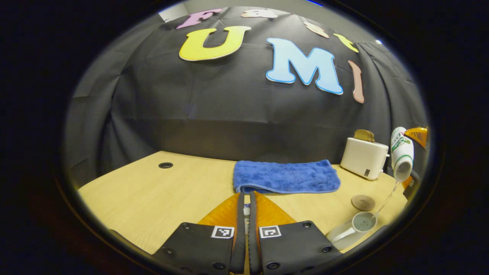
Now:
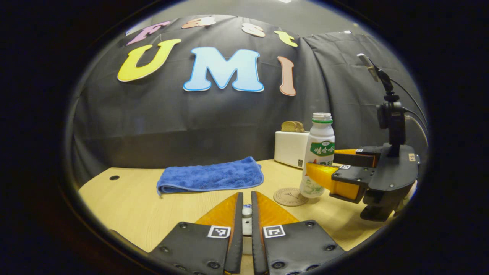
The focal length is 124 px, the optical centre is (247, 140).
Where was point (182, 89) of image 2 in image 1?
[264, 78]
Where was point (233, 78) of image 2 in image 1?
[316, 75]
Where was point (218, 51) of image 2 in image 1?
[295, 45]
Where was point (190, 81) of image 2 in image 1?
[273, 71]
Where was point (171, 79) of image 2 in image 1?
[248, 66]
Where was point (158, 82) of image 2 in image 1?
[233, 67]
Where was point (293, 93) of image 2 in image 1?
[362, 100]
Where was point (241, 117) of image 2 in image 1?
[322, 118]
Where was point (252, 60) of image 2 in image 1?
[329, 61]
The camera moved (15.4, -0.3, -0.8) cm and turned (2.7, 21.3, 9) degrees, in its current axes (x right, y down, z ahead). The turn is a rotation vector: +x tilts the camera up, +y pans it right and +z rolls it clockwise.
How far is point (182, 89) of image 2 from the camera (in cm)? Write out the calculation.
Same point in image 1: (264, 78)
Lens distortion: too large to triangulate
Estimated depth ≈ 46.9 cm
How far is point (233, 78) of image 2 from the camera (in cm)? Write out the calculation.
Same point in image 1: (316, 75)
Lens distortion: too large to triangulate
Estimated depth ≈ 54.7 cm
